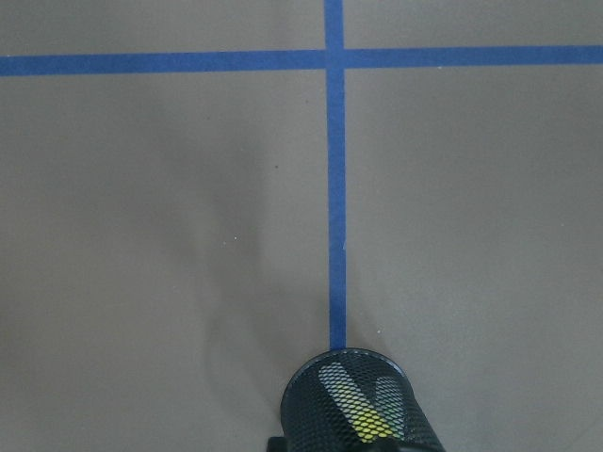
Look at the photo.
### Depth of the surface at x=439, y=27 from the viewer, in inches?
9.3

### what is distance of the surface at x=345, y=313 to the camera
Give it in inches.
10.2

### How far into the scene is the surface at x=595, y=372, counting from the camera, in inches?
10.8

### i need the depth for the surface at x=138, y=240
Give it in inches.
9.8

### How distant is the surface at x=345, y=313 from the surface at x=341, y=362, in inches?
1.1

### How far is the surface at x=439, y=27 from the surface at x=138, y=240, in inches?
8.0

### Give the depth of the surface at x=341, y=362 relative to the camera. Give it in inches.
9.9

